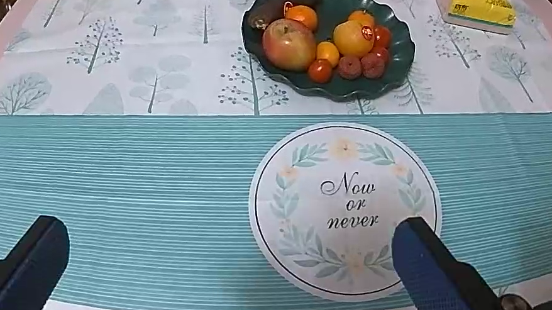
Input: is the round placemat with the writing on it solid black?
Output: No, it's mostly white.
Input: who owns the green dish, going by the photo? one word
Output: Unknown
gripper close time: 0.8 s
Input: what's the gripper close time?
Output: 0.8 s
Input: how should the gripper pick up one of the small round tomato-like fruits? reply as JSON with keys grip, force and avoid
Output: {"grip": "gentle pinch around the sides", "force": "low", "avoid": "squeezing or knocking the neighbouring fruit"}
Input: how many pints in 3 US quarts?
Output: 6 US pints
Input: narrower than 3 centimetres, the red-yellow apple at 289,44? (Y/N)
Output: N
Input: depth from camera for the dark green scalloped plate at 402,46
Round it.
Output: roughly 50 centimetres
